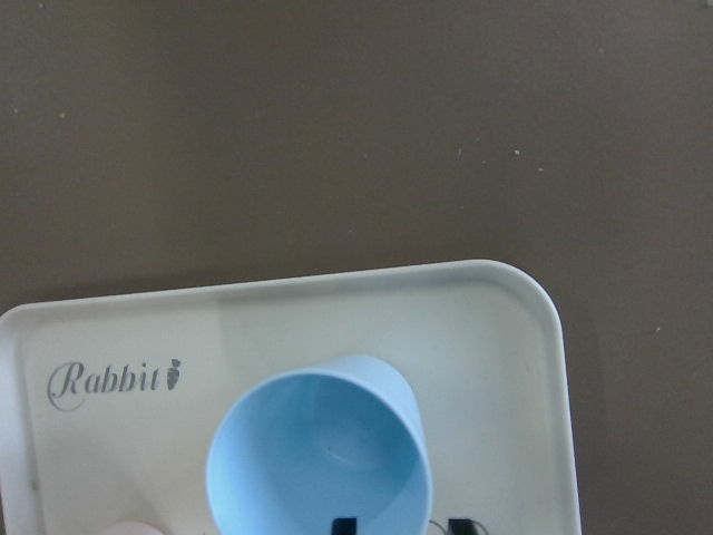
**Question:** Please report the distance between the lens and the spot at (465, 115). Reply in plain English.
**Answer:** The spot at (465, 115) is at a depth of 236mm.

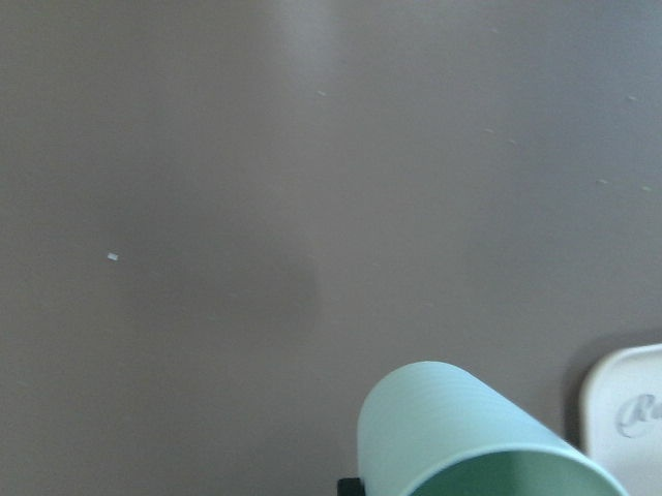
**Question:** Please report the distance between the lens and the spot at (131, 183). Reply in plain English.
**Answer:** The spot at (131, 183) is at a depth of 280mm.

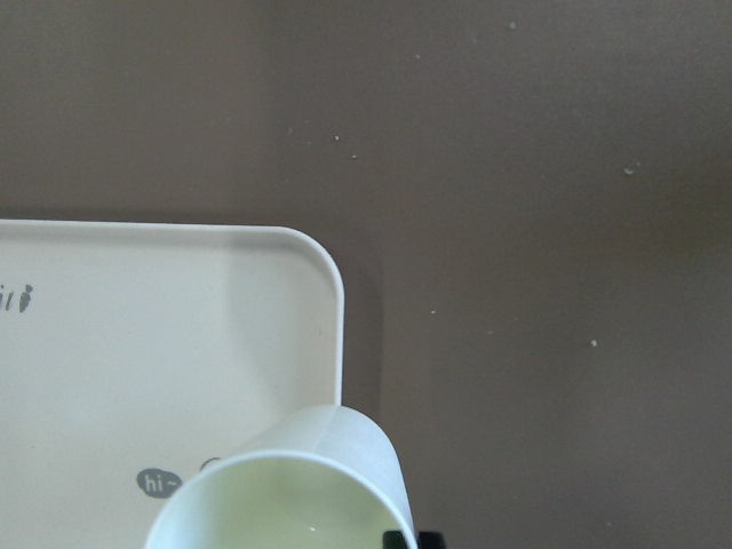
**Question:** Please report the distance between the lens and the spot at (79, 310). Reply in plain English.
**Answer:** The spot at (79, 310) is at a depth of 295mm.

